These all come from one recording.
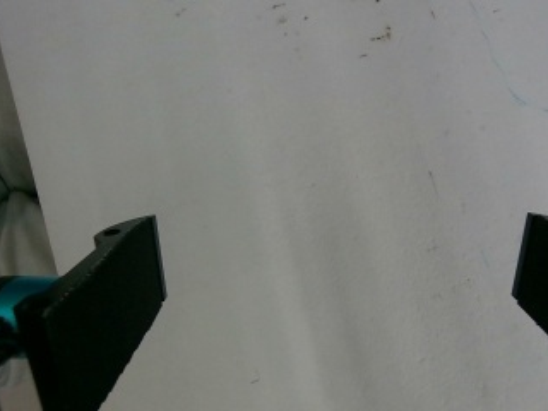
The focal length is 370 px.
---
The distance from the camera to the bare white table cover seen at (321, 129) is 23.0 cm.
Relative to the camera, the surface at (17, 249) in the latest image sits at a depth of 34.5 cm.
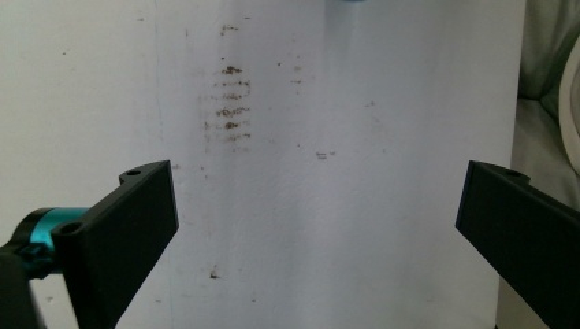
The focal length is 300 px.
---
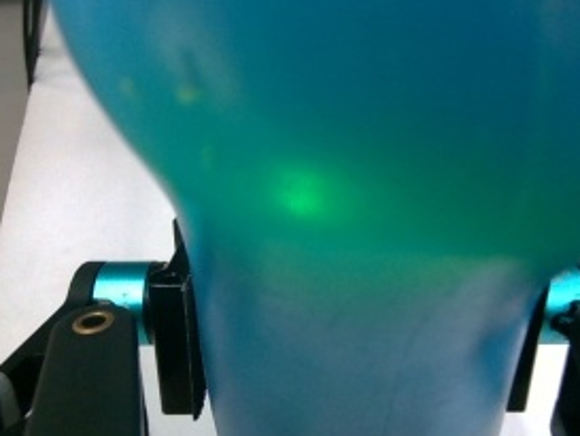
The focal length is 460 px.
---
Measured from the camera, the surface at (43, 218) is 26.7 cm away.
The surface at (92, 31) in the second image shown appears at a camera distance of 24.5 cm.
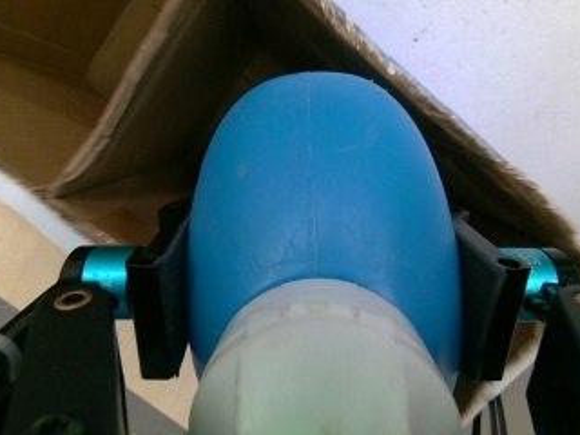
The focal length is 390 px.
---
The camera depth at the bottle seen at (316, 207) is 7.8 cm.
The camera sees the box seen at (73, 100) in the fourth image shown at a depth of 21.2 cm.
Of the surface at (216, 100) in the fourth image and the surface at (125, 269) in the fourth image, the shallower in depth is the surface at (125, 269) in the fourth image.
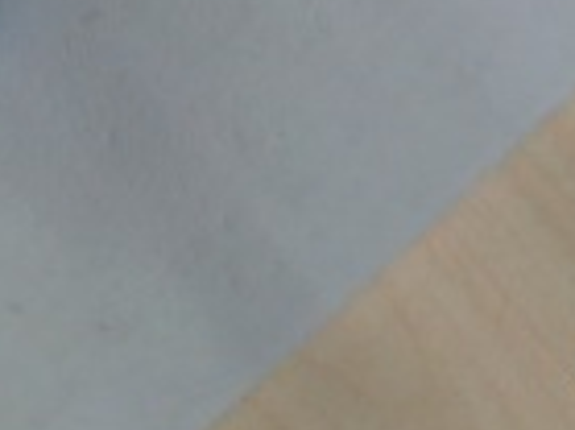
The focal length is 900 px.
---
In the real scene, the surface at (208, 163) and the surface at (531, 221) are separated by 11.2 cm, point to point.
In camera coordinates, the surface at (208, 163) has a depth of 27.7 cm.
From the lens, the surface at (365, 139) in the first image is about 22.6 cm away.
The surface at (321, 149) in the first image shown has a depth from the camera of 22.9 cm.
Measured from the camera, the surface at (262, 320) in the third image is 6.5 cm away.
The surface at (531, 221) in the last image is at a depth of 32.1 cm.
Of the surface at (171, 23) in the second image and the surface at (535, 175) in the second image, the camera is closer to the surface at (171, 23) in the second image.
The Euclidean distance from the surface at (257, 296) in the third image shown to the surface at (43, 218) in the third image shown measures 24.9 cm.
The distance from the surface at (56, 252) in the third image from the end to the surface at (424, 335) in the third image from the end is 23.9 cm.
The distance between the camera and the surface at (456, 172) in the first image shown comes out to 21.8 cm.
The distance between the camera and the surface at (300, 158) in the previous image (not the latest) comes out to 8.2 cm.
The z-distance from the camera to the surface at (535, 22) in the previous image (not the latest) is 25.7 cm.
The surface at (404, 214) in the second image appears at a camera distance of 25.8 cm.
